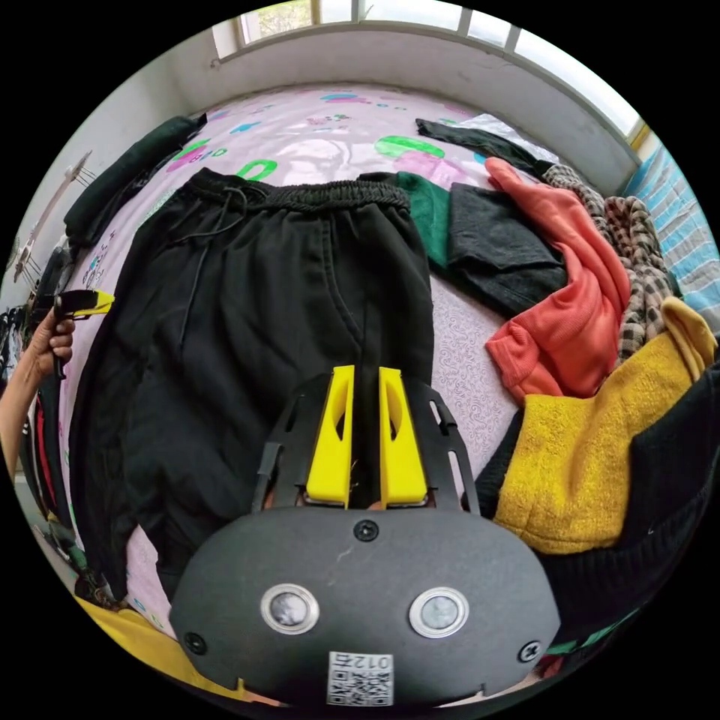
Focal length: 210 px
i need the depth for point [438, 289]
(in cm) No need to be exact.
21 cm

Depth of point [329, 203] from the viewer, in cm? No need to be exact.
19 cm

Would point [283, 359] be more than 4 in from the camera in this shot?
yes

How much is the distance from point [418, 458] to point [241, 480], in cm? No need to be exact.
17 cm

